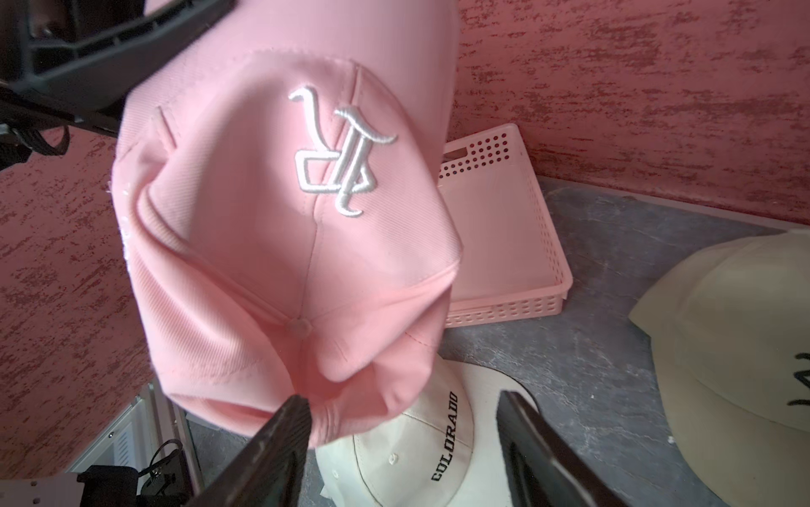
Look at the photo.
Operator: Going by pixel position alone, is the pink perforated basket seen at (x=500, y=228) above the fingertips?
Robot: Yes.
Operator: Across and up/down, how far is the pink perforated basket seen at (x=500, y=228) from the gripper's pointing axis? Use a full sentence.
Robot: The in-plane displacement from the gripper axis to the pink perforated basket seen at (x=500, y=228) amounts to 0.169 m to the right and 0.103 m down.
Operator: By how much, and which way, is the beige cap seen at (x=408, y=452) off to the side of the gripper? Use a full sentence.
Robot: For the fingers to line up with the beige cap seen at (x=408, y=452), the hand should shift 0.006 m to the right.
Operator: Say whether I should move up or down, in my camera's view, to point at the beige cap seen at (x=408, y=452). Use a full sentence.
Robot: Pointing the TCP at the beige cap seen at (x=408, y=452) means moving it in the image down.
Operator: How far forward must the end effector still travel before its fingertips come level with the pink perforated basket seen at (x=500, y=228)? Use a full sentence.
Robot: Along the gripper's pointing direction, the pink perforated basket seen at (x=500, y=228) lies ahead of the fingertips by 0.392 m.
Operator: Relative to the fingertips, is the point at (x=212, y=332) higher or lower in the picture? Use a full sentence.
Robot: In the picture, the point at (x=212, y=332) appears higher than the fingertips.
